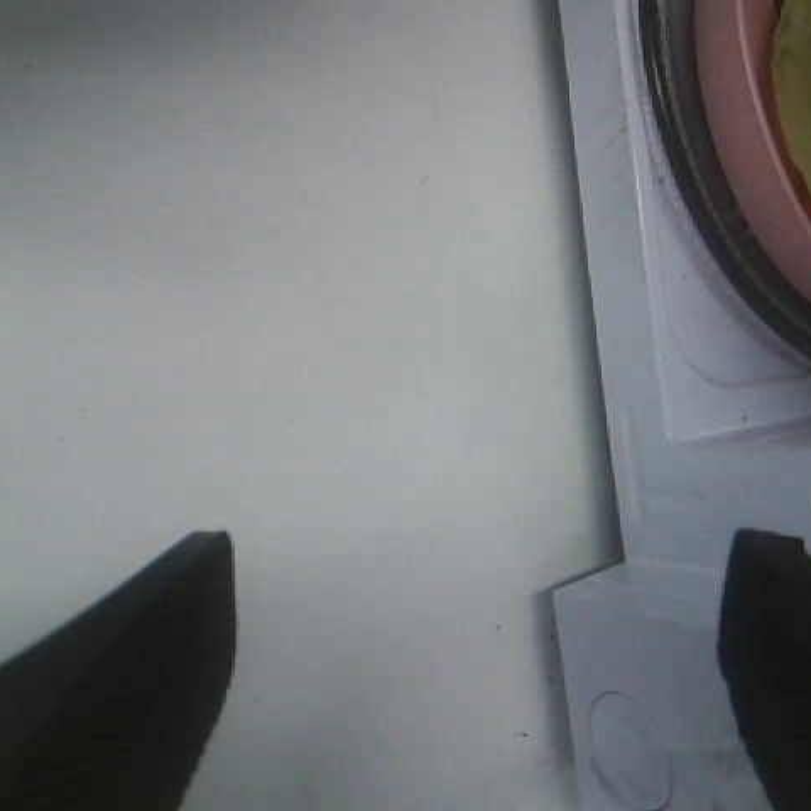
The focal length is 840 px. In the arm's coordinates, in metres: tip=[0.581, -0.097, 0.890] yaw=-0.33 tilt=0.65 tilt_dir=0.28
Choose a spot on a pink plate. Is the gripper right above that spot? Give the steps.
Pink plate: at (737, 29)
Going straight down, the gripper lands at: (200, 479)
Error right in the image ≈ 0.139 m
Error up in the image ≈ 0.135 m
Image right, in the arm's axes = (cos(yaw), sin(yaw)) = (cos(-0.33), sin(-0.33)) = (0.946, -0.324)
Image up, in the arm's axes = (-sin(yaw), cos(yaw)) = (0.324, 0.946)
Move = error right * image right + error up * image up = 0.139 * (0.946, -0.324) + 0.135 * (0.324, 0.946) = (0.175, 0.083) m
Target = tip + move = (0.581, -0.097) + (0.175, 0.083) = (0.756, -0.014) m
Distance to move = sqrt(0.175^2 + 0.083^2) = 0.194 m
Lined up (within 0.02 m)? 0.194 >= 0.02, so no
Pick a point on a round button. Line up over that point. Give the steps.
Round button: at (631, 759)
Going straight down, the gripper lands at: (200, 479)
Error right in the image ≈ 0.117 m
Error up in the image ≈ -0.089 m
Image right, in the arm's axes = (cos(yaw), sin(yaw)) = (cos(-0.33), sin(-0.33)) = (0.946, -0.324)
Image up, in the arm's axes = (-sin(yaw), cos(yaw)) = (0.324, 0.946)
Move = error right * image right + error up * image up = 0.117 * (0.946, -0.324) + (-0.089) * (0.324, 0.946) = (0.082, -0.122) m
Target = tip + move = (0.581, -0.097) + (0.082, -0.122) = (0.663, -0.219) m
Distance to move = sqrt(0.082^2 + (-0.122)^2) = 0.147 m
Lined up before the move (within 0.02 m)? 0.147 >= 0.02, so no
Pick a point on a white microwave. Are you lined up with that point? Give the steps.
White microwave: at (762, 418)
Going straight down, the gripper lands at: (200, 479)
Error right in the image ≈ 0.192 m
Error up in the image ≈ 0.015 m
Image right, in the arm's axes = (cos(yaw), sin(yaw)) = (cos(-0.33), sin(-0.33)) = (0.946, -0.324)
Image up, in the arm's axes = (-sin(yaw), cos(yaw)) = (0.324, 0.946)
Move = error right * image right + error up * image up = 0.192 * (0.946, -0.324) + 0.015 * (0.324, 0.946) = (0.186, -0.048) m
Target = tip + move = (0.581, -0.097) + (0.186, -0.048) = (0.767, -0.145) m
Distance to move = sqrt(0.186^2 + (-0.048)^2) = 0.192 m
Lined up (within 0.02 m)? 0.192 >= 0.02, so no
